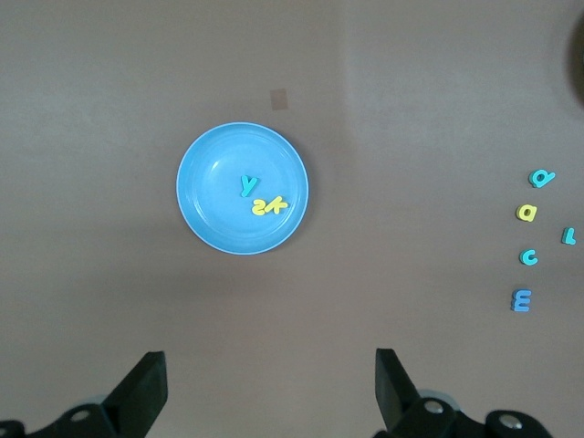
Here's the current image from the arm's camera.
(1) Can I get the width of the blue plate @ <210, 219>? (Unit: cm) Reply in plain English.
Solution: Edge to edge, the blue plate @ <210, 219> spans 19.7 centimetres.
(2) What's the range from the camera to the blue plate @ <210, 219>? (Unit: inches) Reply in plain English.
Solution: From the viewpoint of this photo, the blue plate @ <210, 219> is 21.7 inches away.
